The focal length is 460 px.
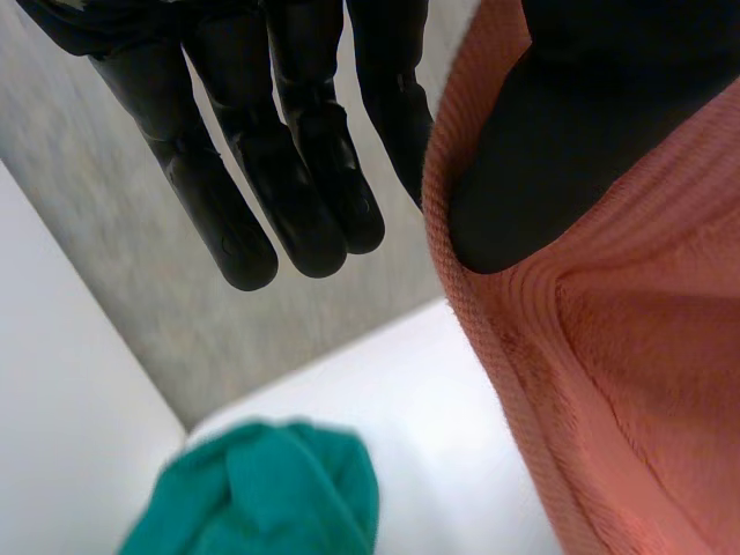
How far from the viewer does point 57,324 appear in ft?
1.690

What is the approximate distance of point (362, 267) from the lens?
674mm

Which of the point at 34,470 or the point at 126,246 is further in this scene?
the point at 126,246

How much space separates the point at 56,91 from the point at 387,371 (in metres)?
0.521

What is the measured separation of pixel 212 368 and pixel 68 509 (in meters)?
0.252

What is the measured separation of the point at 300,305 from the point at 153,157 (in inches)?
10.85

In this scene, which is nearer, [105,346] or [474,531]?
[474,531]

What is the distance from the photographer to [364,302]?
691 mm

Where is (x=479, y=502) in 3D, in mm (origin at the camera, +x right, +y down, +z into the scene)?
(90, 184, 375)

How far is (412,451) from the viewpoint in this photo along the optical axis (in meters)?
0.453

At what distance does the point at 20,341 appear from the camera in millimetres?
457

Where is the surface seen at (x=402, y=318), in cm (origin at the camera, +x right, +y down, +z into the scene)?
(4.8, 5.6, 68.4)

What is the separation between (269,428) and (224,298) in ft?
0.913

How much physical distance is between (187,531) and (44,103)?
50.7cm

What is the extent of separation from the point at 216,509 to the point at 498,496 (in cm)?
22.6

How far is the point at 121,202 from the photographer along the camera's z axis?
577 millimetres

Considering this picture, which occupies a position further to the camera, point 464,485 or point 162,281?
point 162,281

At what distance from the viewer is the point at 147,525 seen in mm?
356

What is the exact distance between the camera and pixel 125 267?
598mm

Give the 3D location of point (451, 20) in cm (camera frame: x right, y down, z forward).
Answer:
(10.8, -35.0, 60.4)

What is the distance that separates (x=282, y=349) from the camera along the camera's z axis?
26.76 inches
